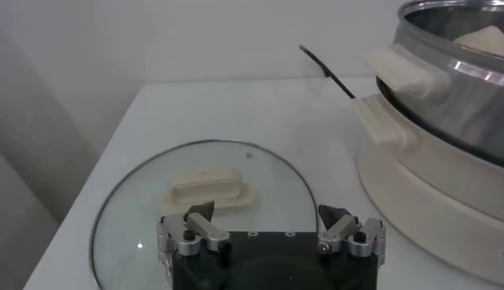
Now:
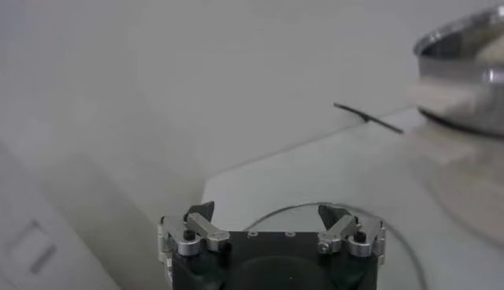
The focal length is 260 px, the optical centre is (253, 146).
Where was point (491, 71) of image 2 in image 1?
[460, 58]
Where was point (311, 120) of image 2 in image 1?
[271, 56]
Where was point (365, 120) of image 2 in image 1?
[325, 74]
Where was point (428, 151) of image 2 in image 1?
[367, 125]
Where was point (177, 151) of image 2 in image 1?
[111, 45]
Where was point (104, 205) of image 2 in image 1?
[6, 84]
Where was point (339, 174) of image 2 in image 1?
[280, 122]
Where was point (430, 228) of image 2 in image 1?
[341, 195]
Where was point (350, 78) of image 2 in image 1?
[325, 23]
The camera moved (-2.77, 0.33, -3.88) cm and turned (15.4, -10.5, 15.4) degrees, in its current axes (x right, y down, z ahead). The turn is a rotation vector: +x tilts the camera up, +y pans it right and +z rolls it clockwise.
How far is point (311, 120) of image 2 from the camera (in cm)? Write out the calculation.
In image 1: (271, 56)
Lens distortion: small
Corrected for the turn = (271, 56) rotated by (-15.4, 10.5, -15.4) degrees = (302, 120)
Shift in x = 302 - 311 = -9 px, too small to triangulate
Depth by eye ≈ 65.4 cm
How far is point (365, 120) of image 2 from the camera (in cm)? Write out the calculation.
In image 1: (325, 74)
Lens distortion: small
Corrected for the turn = (325, 74) rotated by (-15.4, 10.5, -15.4) degrees = (361, 120)
Shift in x = 361 - 365 = -4 px, too small to triangulate
Depth by eye ≈ 65.8 cm
